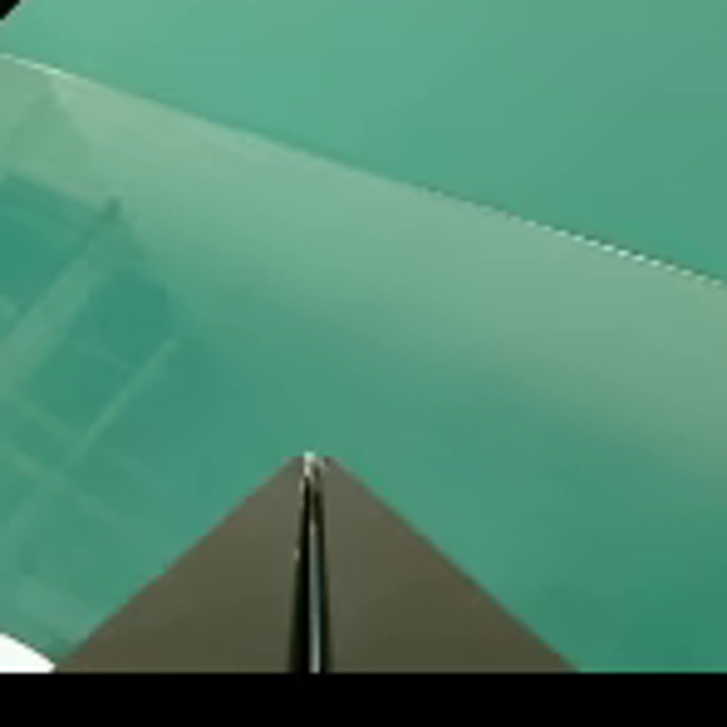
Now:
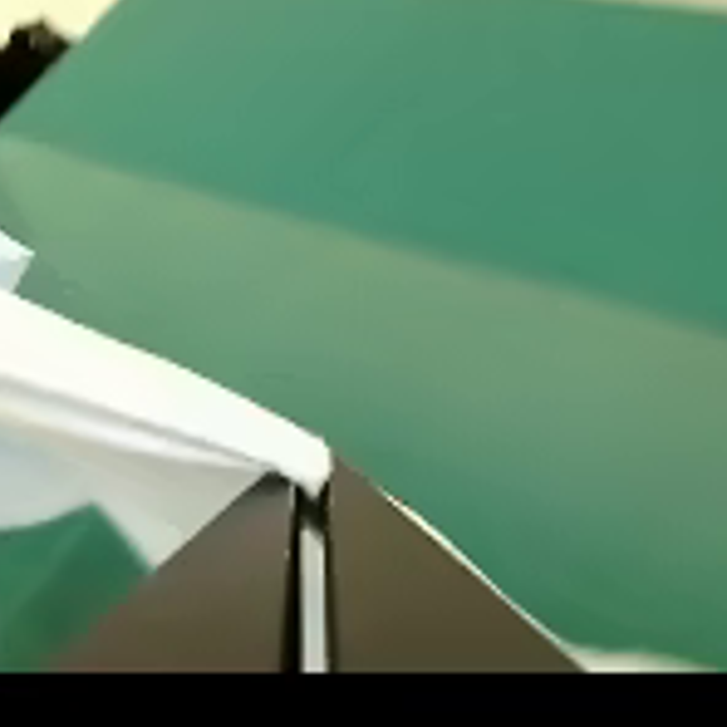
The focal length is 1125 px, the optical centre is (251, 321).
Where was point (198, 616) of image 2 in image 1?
on the gripper
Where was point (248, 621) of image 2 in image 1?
on the gripper
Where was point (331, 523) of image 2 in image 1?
on the gripper
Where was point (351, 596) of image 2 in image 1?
on the gripper
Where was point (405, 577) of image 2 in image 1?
on the gripper
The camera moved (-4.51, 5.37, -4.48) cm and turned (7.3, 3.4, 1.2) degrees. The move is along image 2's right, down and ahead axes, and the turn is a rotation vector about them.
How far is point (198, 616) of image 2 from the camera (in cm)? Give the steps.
Same point in image 1: it moves with the camera, so can't triangulate
Depth by eye ≈ 11.4 cm
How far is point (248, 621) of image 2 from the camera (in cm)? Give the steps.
Same point in image 1: it moves with the camera, so can't triangulate
Depth by eye ≈ 11.3 cm
